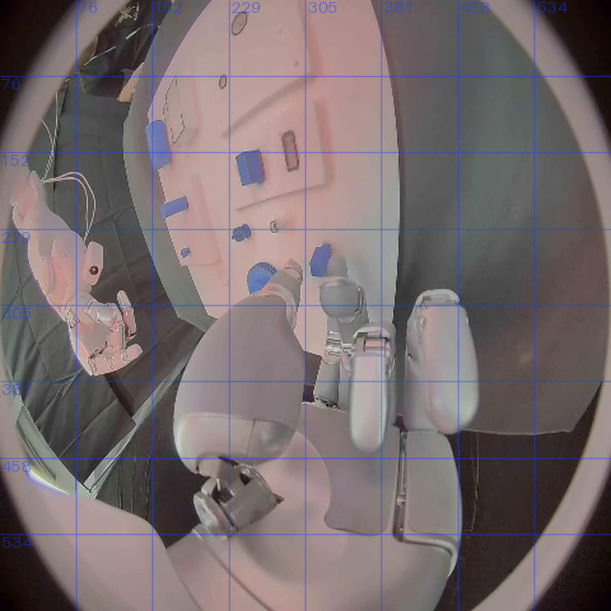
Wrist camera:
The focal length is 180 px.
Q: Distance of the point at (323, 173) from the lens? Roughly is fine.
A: 4 in.
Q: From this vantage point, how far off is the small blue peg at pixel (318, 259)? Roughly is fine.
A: 5 in.
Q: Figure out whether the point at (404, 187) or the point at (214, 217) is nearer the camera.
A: The point at (404, 187).
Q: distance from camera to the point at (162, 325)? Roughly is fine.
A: 39 in.
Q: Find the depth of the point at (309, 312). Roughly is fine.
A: 8 in.
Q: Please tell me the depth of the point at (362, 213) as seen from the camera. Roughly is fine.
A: 5 in.
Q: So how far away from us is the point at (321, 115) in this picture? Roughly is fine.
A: 4 in.
